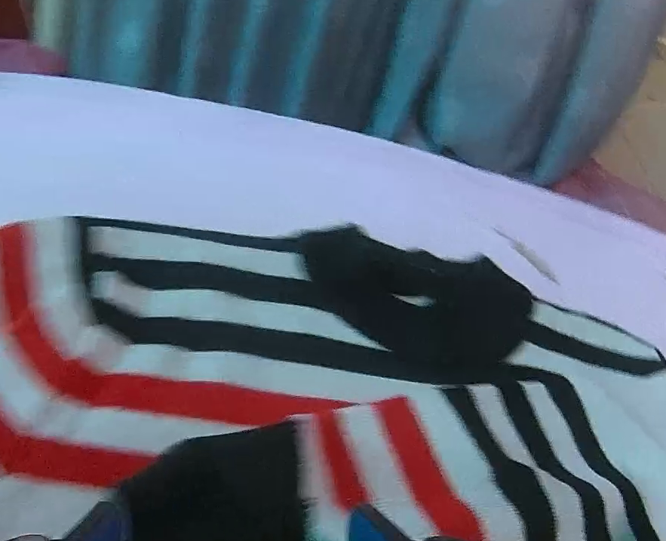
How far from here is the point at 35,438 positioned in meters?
0.171

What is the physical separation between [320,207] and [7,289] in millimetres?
203

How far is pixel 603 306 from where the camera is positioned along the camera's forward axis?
0.397 m

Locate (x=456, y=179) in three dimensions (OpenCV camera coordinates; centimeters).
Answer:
(10.9, -8.2, 48.7)

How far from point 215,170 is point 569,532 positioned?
0.298m

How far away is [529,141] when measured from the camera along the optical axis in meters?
1.453

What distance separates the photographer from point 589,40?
131.1 centimetres

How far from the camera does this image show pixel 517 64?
1343 mm

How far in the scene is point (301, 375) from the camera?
23.8 cm

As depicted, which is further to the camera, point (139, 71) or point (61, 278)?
point (139, 71)

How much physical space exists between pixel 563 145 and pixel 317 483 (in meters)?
1.475

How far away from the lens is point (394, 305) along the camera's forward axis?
11.79 inches

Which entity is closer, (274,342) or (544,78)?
(274,342)

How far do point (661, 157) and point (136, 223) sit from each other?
1.801 m

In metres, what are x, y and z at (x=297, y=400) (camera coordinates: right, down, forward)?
(-0.014, 0.053, 0.226)

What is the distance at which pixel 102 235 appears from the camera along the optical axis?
270 mm

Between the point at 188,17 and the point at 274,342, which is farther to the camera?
the point at 188,17
